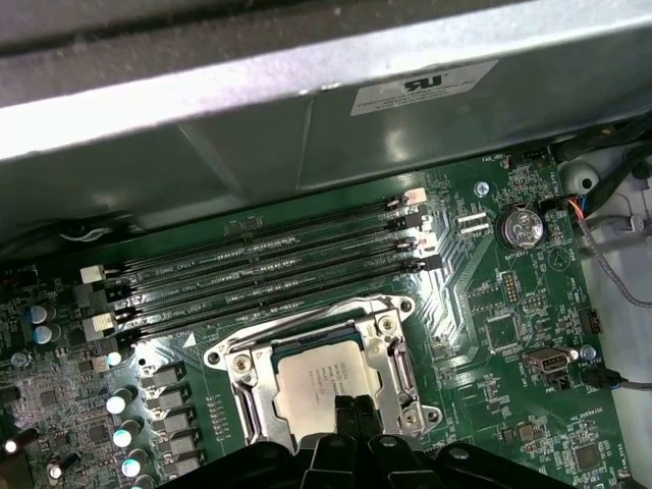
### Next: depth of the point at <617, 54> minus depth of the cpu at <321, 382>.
-8.3cm

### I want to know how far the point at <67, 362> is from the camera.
18.0cm

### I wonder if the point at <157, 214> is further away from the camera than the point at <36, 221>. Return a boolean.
true

